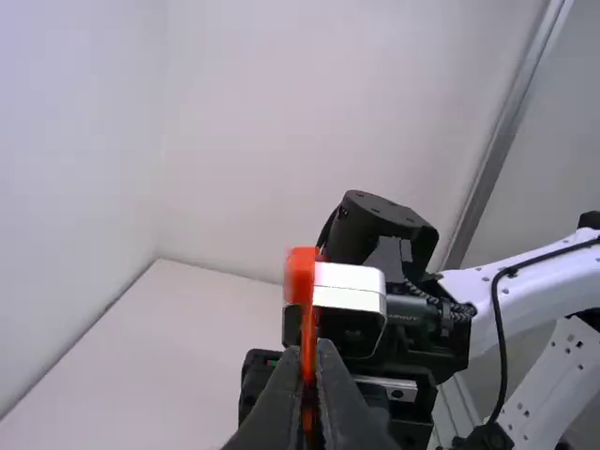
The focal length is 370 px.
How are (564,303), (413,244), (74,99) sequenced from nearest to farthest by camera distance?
1. (413,244)
2. (564,303)
3. (74,99)

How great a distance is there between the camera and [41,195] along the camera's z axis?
1.827 feet

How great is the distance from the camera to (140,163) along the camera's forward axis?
84.3 cm

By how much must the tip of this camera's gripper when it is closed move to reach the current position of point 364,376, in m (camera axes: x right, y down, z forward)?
(0.030, 0.046, 0.104)

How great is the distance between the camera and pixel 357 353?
0.181 meters

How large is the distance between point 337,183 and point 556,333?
0.594 m

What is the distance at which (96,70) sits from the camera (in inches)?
24.57

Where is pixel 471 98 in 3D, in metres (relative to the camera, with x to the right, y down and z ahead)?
(0.366, -0.291, 0.817)

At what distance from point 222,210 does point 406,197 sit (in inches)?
18.79

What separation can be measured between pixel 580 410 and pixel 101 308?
33.92 inches

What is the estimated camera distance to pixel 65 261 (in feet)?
2.121

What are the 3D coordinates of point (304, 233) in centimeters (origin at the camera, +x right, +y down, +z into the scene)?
(-1.0, 1.4, 98.2)

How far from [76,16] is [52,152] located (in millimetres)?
210

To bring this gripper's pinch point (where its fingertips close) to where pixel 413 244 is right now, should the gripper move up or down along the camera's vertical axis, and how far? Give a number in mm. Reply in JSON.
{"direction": "up", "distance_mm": 24}

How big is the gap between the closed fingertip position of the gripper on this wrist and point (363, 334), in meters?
0.077

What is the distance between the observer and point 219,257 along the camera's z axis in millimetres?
1029

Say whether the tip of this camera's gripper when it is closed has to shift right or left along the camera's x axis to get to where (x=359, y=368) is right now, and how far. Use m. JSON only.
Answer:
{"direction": "right", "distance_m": 0.028}

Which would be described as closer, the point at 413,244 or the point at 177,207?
the point at 413,244

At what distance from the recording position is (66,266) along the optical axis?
65.0 centimetres

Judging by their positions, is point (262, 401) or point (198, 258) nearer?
point (262, 401)

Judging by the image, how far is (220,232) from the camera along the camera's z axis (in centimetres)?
99.8

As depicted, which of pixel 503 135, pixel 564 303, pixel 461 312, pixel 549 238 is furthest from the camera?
pixel 549 238

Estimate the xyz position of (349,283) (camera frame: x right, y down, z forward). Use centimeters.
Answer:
(1.8, 2.4, 15.7)

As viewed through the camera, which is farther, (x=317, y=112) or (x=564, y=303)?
(x=317, y=112)

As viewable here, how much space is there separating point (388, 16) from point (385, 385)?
0.795 metres

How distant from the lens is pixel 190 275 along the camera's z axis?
1.000m

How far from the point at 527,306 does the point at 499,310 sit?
35mm
